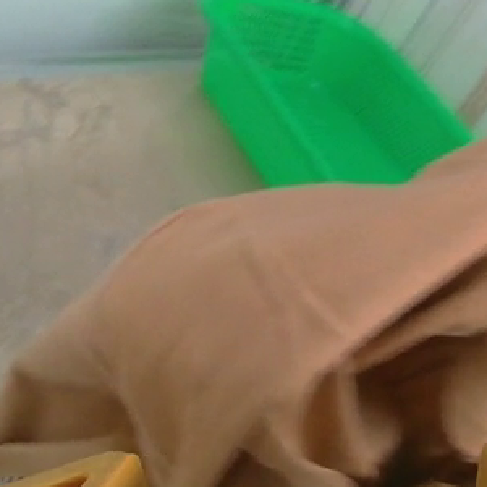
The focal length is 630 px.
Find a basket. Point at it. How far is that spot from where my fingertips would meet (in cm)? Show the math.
Where the fingertips would meet: pixel (306, 475), depth: about 9.4 cm
Basket: pixel (319, 102), depth: about 79.0 cm
Forward = object depth - fingertip depth = 79.0 - 9.4 = 69.6 cm
Right of the fingertips: about 2.3 cm
Down from the fingertips: about -21.2 cm
Total distance = sqrt(forward^2 + right^2 + down^2) = sqrt(69.6^2 + 2.3^2 + (-21.2)^2) = 72.8 cm
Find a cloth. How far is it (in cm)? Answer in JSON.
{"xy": [309, 355], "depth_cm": 10.9}
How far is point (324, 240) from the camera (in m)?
0.123
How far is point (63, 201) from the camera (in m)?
0.493
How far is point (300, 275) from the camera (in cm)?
11.9
